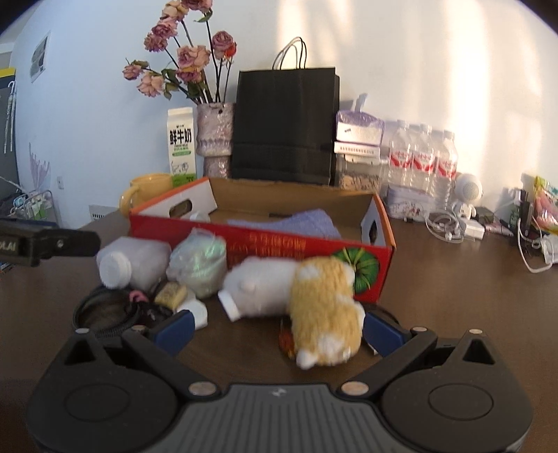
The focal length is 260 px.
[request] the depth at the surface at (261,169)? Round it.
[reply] 63 centimetres.
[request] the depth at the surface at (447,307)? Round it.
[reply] 26 centimetres.
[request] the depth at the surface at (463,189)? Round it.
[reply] 52 centimetres.
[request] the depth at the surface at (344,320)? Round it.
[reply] 18 centimetres.
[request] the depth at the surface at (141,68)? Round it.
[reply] 53 centimetres.
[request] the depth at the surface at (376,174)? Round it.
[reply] 54 centimetres.
